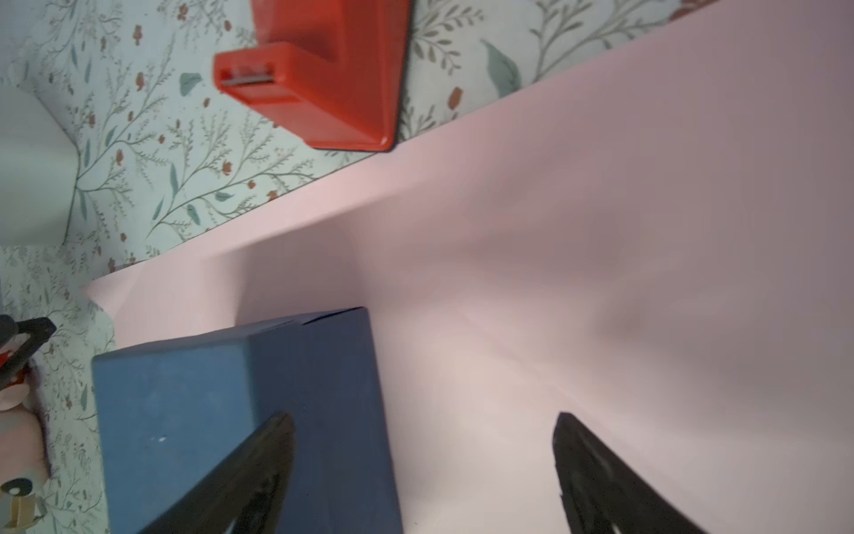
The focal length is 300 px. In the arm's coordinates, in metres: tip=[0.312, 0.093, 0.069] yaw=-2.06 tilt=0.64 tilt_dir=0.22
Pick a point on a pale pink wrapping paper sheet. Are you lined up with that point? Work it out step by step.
Pale pink wrapping paper sheet: at (591, 254)
Spot straight below the gripper: (477, 371)
Offset right in the picture ≈ 0.050 m
Offset up in the picture ≈ 0.055 m
Picture right, in the arm's axes = (cos(yaw), sin(yaw)) = (cos(-2.06), sin(-2.06)) = (-0.470, -0.883)
Picture up, in the arm's axes = (-sin(yaw), cos(yaw)) = (0.883, -0.470)
Move = offset right × picture right + offset up × picture up = 0.050 × (-0.470, -0.883) + 0.055 × (0.883, -0.470) = (0.025, -0.070) m
Target = tip + move = (0.312, 0.093) + (0.025, -0.070) = (0.337, 0.023) m
Distance to move = √(0.025² + (-0.070)²) = 0.074 m
Lined up (within 0.02 m)? 0.074 ≥ 0.02, so no
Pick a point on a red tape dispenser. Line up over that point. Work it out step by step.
Red tape dispenser: at (318, 78)
Spot straight below the gripper: (477, 371)
Offset right in the picture ≈ -0.046 m
Offset up in the picture ≈ 0.117 m
Picture right, in the arm's axes = (cos(yaw), sin(yaw)) = (cos(-2.06), sin(-2.06)) = (-0.470, -0.883)
Picture up, in the arm's axes = (-sin(yaw), cos(yaw)) = (0.883, -0.470)
Move = offset right × picture right + offset up × picture up = -0.046 × (-0.470, -0.883) + 0.117 × (0.883, -0.470) = (0.125, -0.014) m
Target = tip + move = (0.312, 0.093) + (0.125, -0.014) = (0.437, 0.079) m
Distance to move = √(0.125² + (-0.014)²) = 0.126 m
Lined up to begin with (within 0.02 m)? 0.126 ≥ 0.02, so no
